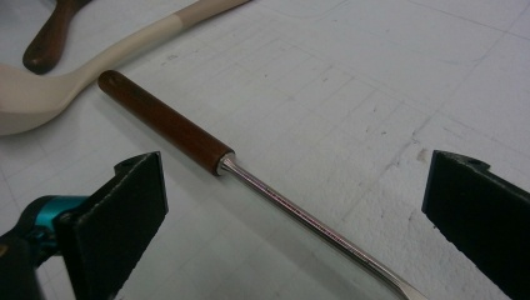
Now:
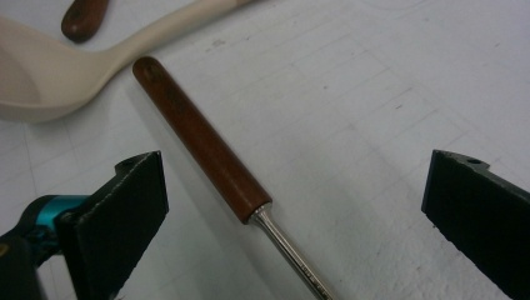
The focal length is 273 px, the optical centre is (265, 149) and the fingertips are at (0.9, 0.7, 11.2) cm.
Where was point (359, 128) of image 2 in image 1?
[297, 98]
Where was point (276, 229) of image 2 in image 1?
[241, 170]
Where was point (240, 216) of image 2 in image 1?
[210, 169]
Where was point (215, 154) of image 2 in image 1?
[181, 127]
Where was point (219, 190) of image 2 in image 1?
[188, 153]
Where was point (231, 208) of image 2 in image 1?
[201, 165]
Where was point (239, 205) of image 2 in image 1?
[207, 160]
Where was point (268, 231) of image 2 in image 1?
[234, 173]
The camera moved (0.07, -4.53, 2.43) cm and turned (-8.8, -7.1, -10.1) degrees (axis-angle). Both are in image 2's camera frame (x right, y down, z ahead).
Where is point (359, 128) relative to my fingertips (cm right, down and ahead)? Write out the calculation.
In image 1: (297, 98)
Lens distortion: small
Without the rotation = (297, 98) rotated by (8.8, 7.1, 10.1) degrees = (347, 61)
Parallax in y = 61 - 128 = -67 px
Pixels from centre = 61 - 149 = -88 px
Depth = (focal length * move down - pixels from centre * move ahead) / parallax = (273 * (-4.53) - (-88) * 2.43) / (-67) = (-1236.69 - (-213.84)) / (-67) = -1022.85 / (-67) = 15.3 cm
Right of the camera = (x - centre x) * depth / focal length = (359 - 265) * 15.3 / 273 = 5.3 cm
Down from the camera = (y - centre y) * depth / focal length = (128 - 149) * 15.3 / 273 = -1.2 cm
From the fingertips = (right, down, depth) - fingertips = (5.3, -1.2, 15.3) - (0.9, 0.7, 11.2) = (4.4, -1.9, 4.1) cm
If I closed now, would that point be between the fingertips? no
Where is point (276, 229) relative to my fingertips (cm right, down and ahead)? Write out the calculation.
In image 1: (241, 170)
Lens distortion: small
Without the rotation = (241, 170) rotated by (8.8, 7.1, 10.1) degrees = (275, 127)
Parallax in y = 127 - 229 = -102 px
Pixels from centre = 127 - 149 = -22 px
Depth = (focal length * move down - pixels from centre * move ahead) / parallax = (273 * (-4.53) - (-22) * 2.43) / (-102) = (-1236.69 - (-53.46)) / (-102) = -1183.23 / (-102) = 11.6 cm
Right of the camera = (x - centre x) * depth / focal length = (276 - 265) * 11.6 / 273 = 0.5 cm
Down from the camera = (y - centre y) * depth / focal length = (229 - 149) * 11.6 / 273 = 3.4 cm
From the fingertips = (right, down, depth) - fingertips = (0.5, 3.4, 11.6) - (0.9, 0.7, 11.2) = (-0.4, 2.7, 0.4) cm
If I closed now, would that point be between the fingertips? no
